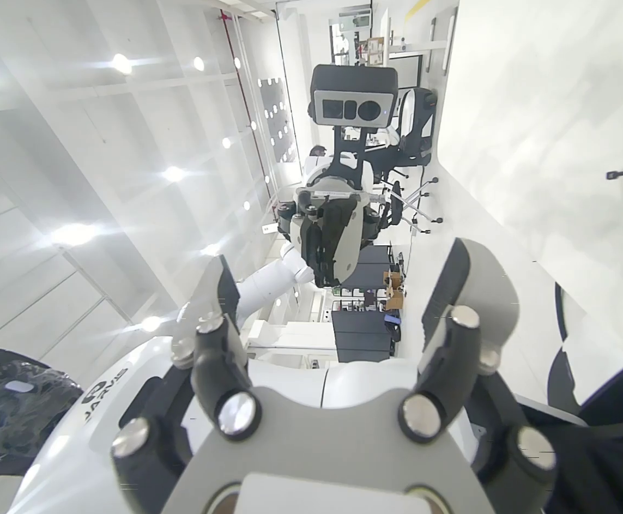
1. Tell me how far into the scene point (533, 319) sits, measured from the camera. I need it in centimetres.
approx. 110.7 centimetres
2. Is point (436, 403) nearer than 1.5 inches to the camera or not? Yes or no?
no
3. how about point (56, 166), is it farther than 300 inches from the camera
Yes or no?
no
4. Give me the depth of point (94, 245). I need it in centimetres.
approx. 398.9 centimetres
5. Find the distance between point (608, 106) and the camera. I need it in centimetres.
approx. 16.2 centimetres
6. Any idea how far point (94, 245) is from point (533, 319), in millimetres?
approx. 5217 millimetres
